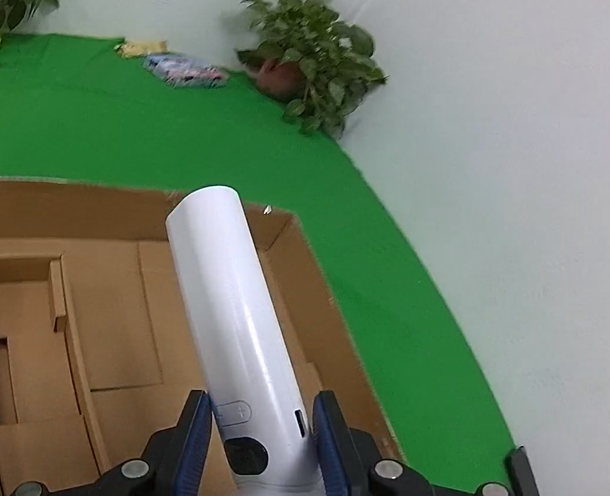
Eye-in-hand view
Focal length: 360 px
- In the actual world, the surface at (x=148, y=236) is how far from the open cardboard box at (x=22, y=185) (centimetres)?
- My estimate is 14.8 centimetres.
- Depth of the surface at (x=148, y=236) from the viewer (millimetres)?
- 358 millimetres, roughly.
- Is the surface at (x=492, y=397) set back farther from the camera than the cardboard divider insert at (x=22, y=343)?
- Yes.
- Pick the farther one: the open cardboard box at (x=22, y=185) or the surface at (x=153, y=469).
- The more distant is the open cardboard box at (x=22, y=185).
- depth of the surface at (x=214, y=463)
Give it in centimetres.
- Roughly 25.1 centimetres from the viewpoint.
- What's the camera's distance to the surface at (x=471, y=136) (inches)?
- About 26.7 inches.
